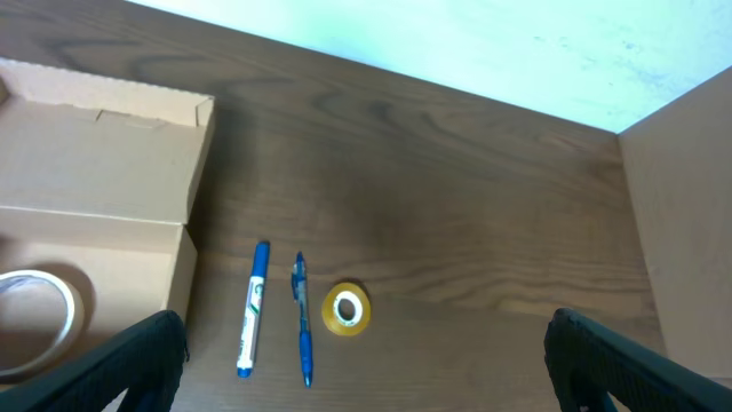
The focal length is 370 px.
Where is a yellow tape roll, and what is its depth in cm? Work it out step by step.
Location: (344, 326)
Opposite edges: (345, 283), (345, 335)
Span in the image = 335 − 283 = 52 px
Physical span ≈ 5.8 cm
Distance from the camera = focal length × physical span / span in the image = 370 × 5.8 / 52 = 41.3 cm
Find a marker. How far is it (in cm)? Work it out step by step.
Location: (253, 310)
Opposite edges: (243, 378), (262, 242)
Span in the image = √((262 − 243)² + (378 − 242)²) = 137 px
Physical span ≈ 14.4 cm
Distance from the camera = focal length × physical span / span in the image = 370 × 14.4 / 137 = 38.9 cm
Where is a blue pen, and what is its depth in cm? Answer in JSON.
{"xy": [299, 269], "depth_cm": 43.5}
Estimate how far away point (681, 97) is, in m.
0.583
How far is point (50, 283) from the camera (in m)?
0.358
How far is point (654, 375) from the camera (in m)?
0.062
